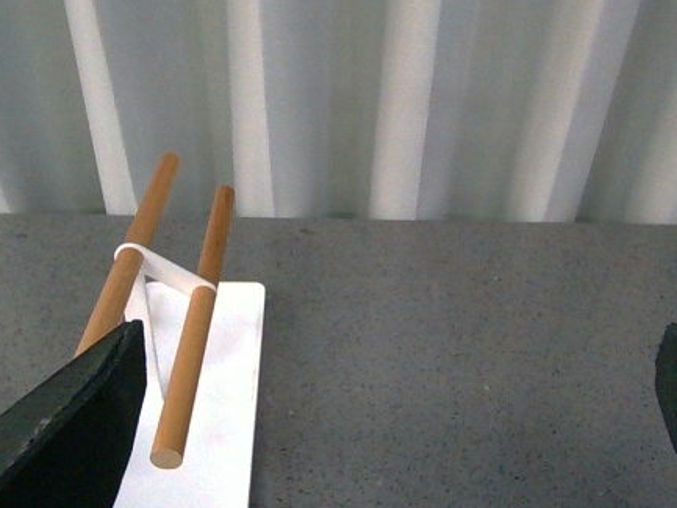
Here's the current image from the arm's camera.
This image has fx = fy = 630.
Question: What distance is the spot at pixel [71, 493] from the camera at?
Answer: It's roughly 7.9cm from the lens.

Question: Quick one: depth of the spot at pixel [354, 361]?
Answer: The camera is 49.6cm from the spot at pixel [354, 361].

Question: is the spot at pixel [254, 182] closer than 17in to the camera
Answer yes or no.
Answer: No.

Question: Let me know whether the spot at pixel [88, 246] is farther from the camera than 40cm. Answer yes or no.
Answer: Yes.

